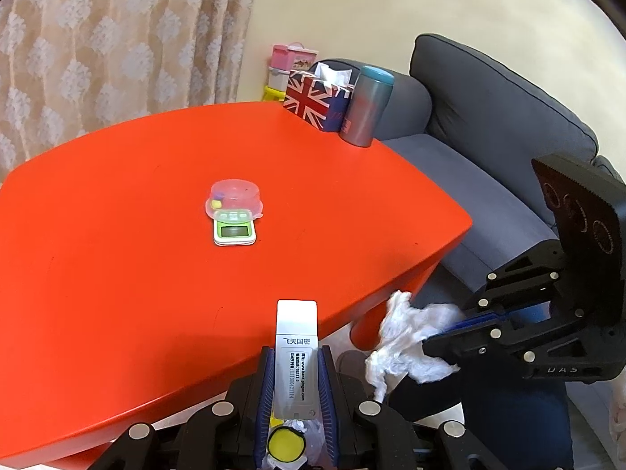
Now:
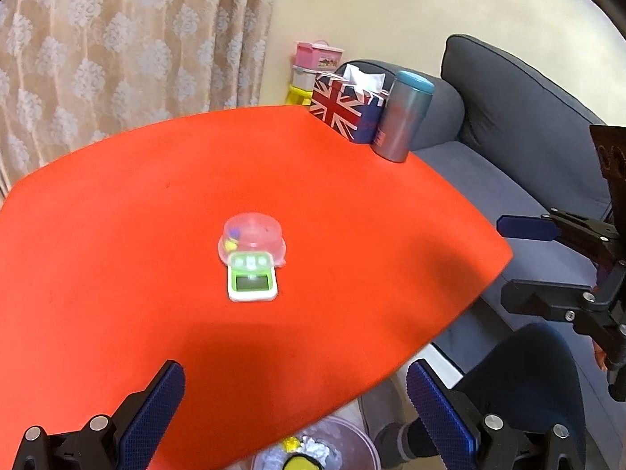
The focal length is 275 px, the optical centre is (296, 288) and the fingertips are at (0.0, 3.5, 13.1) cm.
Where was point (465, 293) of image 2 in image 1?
[424, 250]
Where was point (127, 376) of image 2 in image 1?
[125, 312]
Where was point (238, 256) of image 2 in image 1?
[222, 212]
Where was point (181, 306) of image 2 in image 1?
[173, 253]
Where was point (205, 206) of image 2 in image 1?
[192, 180]
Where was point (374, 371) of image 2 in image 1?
[340, 301]
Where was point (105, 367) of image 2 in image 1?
[105, 307]
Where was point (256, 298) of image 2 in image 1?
[238, 242]
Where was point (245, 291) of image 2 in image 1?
[229, 238]
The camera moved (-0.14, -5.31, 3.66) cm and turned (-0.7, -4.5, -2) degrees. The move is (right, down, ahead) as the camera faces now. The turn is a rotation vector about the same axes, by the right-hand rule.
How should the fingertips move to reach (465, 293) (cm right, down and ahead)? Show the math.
In image 1: (424, 250)
Lens distortion: too large to triangulate
Depth by eye ≈ 26.4 cm
Right of the camera ≈ 18.7 cm
Down from the camera ≈ 0.5 cm
Offset = (right, down, depth) − fingertips = (18.7, 0.5, 26.4) − (0.0, 3.5, 13.1) = (18.7, -3.0, 13.3) cm
Is that point where the fingertips would close? no
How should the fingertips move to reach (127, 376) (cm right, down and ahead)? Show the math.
In image 1: (125, 312)
Lens distortion: too large to triangulate
Depth by eye ≈ 16.4 cm
Right of the camera ≈ -12.1 cm
Down from the camera ≈ 6.3 cm
Offset = (right, down, depth) − fingertips = (-12.1, 6.3, 16.4) − (0.0, 3.5, 13.1) = (-12.1, 2.8, 3.3) cm
Is that point where the fingertips would close? no
